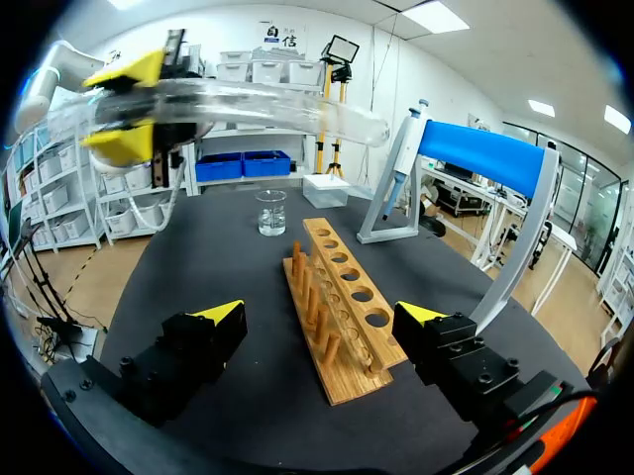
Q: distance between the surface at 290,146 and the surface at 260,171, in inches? Roughly 28.5 in.
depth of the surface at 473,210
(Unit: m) Roughly 2.856 m.
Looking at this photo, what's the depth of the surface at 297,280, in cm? Roughly 28.0 cm.
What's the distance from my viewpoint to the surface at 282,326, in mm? Roughly 241 mm.
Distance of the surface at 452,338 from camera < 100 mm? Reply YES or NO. YES.
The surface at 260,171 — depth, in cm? Roughly 169.7 cm.
